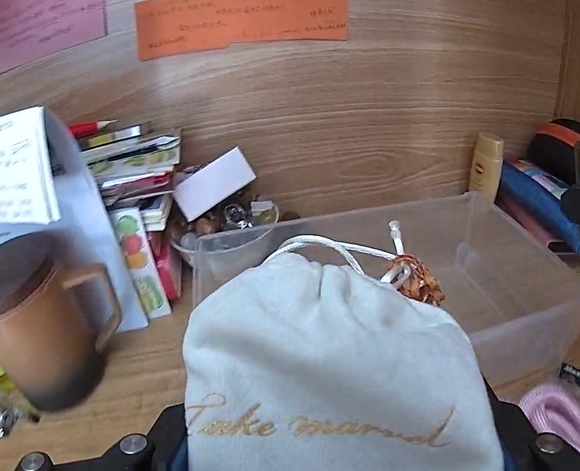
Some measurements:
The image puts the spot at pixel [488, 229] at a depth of 31 cm.
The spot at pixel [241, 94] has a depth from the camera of 37 cm.
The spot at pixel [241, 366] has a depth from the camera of 9 cm.
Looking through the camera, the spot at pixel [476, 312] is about 30 cm away.
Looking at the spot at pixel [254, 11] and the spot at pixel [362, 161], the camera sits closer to the spot at pixel [254, 11].
